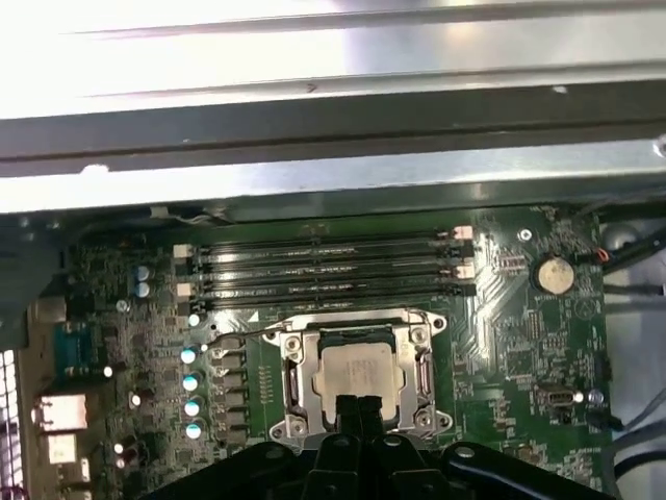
1. Could you estimate how far pixel (254, 70) is from the camera?
25.4 cm from the camera.
2. What's the range from the camera to the coin battery at (553, 274)?
Around 22.6 cm.
3. In this image, which is closer: pixel (608, 406) or pixel (208, 139)?
Pixel (208, 139) is the nearer one.
4. Of the two, pixel (354, 160) and the cpu cover at (425, 359), which one is farther back?
The cpu cover at (425, 359) is more distant.
5. How far back from pixel (493, 161) is pixel (198, 33) along the optical axis?
I'd say 17.2 cm.
